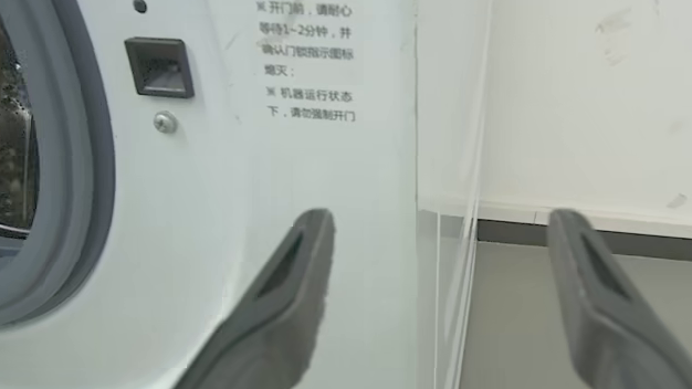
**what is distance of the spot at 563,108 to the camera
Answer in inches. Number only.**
29.9

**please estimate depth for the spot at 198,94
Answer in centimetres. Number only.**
21.7

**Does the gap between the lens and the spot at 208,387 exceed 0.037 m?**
yes

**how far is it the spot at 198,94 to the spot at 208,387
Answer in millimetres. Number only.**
160

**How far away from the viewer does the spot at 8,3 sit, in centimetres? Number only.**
21.7

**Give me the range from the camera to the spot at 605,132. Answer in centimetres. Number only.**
75.2

